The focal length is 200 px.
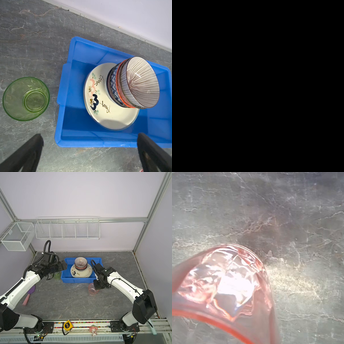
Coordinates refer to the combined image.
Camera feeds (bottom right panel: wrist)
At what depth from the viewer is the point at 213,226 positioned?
210mm

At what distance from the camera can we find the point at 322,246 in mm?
190

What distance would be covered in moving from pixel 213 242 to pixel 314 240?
0.343ft

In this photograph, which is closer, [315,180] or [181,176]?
[315,180]

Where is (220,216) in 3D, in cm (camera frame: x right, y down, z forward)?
(-3.7, -4.0, 20.5)

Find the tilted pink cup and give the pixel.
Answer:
(186, 323)

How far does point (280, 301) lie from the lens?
0.220 m

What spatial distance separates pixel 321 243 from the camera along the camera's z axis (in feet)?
0.621

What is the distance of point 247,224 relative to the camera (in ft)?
0.659

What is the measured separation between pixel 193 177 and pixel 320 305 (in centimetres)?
17.8

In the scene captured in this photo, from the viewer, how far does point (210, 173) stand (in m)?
0.194

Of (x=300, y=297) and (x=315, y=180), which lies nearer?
(x=315, y=180)

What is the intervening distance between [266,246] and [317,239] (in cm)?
5.0

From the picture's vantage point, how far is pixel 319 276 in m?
0.200

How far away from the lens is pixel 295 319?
0.223 metres

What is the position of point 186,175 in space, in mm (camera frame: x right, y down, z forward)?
(-68, -76, 200)

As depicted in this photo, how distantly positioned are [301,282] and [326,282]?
0.026 meters
